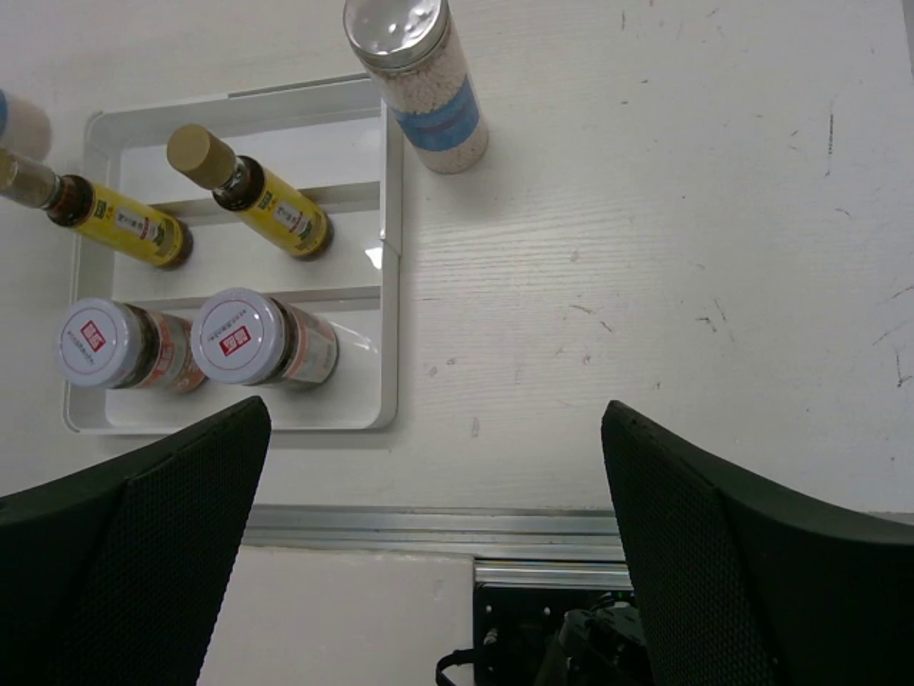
The estimated depth of the tray from the camera is 46.0 cm.
The depth at the jar near (404, 42) is 29.7 cm.
From the image, the width of the yellow bottle near (246, 189) is estimated at 3.3 cm.
Looking through the camera, the yellow bottle near (246, 189) is about 34.1 cm away.
